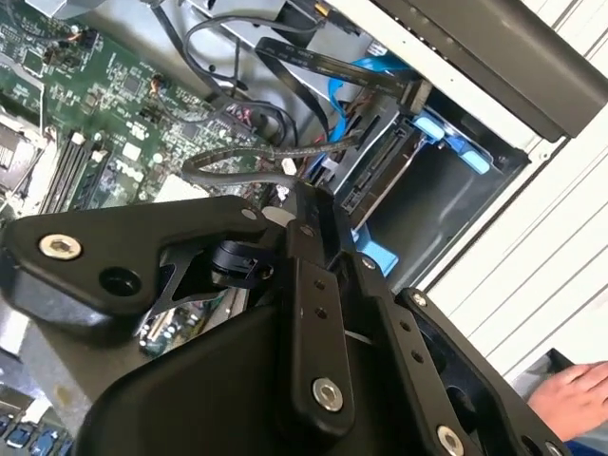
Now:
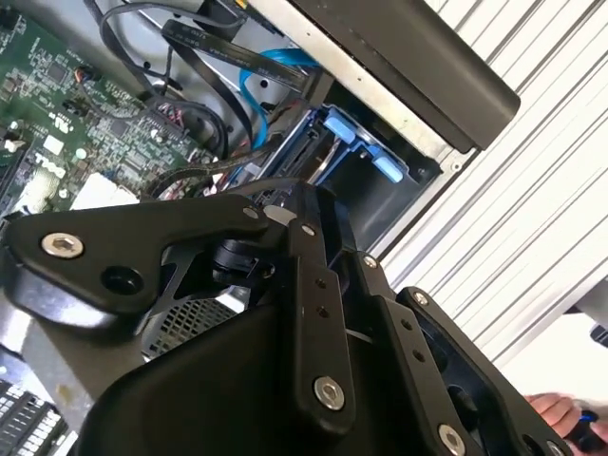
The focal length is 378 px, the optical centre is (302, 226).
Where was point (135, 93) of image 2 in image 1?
[202, 96]
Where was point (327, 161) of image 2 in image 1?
[412, 157]
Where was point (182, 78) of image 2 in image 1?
[247, 77]
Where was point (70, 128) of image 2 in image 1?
[146, 135]
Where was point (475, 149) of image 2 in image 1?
[565, 137]
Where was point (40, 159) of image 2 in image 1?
[120, 165]
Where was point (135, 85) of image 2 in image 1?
[202, 87]
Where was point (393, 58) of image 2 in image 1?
[486, 57]
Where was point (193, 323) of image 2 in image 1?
hidden
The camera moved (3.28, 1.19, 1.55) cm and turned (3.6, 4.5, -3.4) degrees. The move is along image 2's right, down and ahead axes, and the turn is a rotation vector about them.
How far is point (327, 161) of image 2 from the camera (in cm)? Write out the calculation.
Match in image 1: (412, 157)
Lens distortion: small
Without the rotation = (412, 157) rotated by (-3.6, -4.5, 3.4) degrees = (383, 188)
Parallax in x = 383 - 327 = 56 px
Pixels from centre = 383 - 302 = 81 px
Depth = (focal length · move right - pixels from centre · move ahead) / parallax = (378 · 3.28 - 81 · 1.55) / 56 = (1239.84 - 125.55) / 56 = 1114.29 / 56 = 19.9 cm
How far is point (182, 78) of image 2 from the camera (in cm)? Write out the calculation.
Match in image 1: (247, 77)
Lens distortion: small
Without the rotation = (247, 77) rotated by (-3.6, -4.5, 3.4) degrees = (226, 98)
Parallax in x = 226 - 182 = 44 px
Pixels from centre = 226 - 302 = -76 px
Depth = (focal length · move right - pixels from centre · move ahead) / parallax = (378 · 3.28 - (-76) · 1.55) / 44 = (1239.84 - (-117.8)) / 44 = 1357.64 / 44 = 30.9 cm
